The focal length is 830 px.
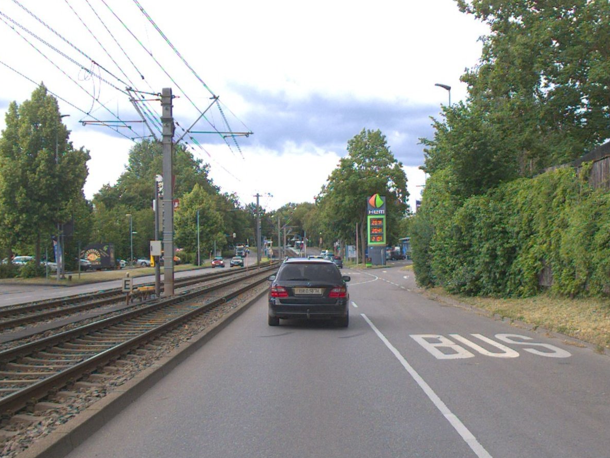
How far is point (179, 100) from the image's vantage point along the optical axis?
32.0 meters

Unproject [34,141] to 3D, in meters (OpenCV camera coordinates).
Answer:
(-17.22, -5.29, 54.07)

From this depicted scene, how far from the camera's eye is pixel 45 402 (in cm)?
875

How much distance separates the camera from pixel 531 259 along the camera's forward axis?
23.2 m

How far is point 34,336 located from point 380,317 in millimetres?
9278

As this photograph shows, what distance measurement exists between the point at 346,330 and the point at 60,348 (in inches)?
245

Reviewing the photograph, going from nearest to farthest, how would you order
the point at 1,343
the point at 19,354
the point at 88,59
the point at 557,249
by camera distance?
the point at 19,354
the point at 1,343
the point at 557,249
the point at 88,59

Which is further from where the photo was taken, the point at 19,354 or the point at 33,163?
the point at 33,163

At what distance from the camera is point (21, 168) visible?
5239cm

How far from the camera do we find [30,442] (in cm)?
650

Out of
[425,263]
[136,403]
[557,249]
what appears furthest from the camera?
[425,263]

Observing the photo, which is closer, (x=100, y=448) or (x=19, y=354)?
(x=100, y=448)

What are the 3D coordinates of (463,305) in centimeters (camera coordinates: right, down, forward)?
(494, 225, 2578)

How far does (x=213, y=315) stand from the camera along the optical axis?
20688 millimetres

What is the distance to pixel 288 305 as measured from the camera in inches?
677

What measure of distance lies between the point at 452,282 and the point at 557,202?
28.8 feet

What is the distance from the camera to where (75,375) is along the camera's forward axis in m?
9.97

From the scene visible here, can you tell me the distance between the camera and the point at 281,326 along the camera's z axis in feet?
60.6

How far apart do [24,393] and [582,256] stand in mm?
11462

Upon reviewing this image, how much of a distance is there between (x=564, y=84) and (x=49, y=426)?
26.4m

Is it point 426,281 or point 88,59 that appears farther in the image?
point 426,281

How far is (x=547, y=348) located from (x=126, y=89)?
2155 centimetres

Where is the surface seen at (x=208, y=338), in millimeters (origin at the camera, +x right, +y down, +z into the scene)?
(-1730, 1855, 14928)
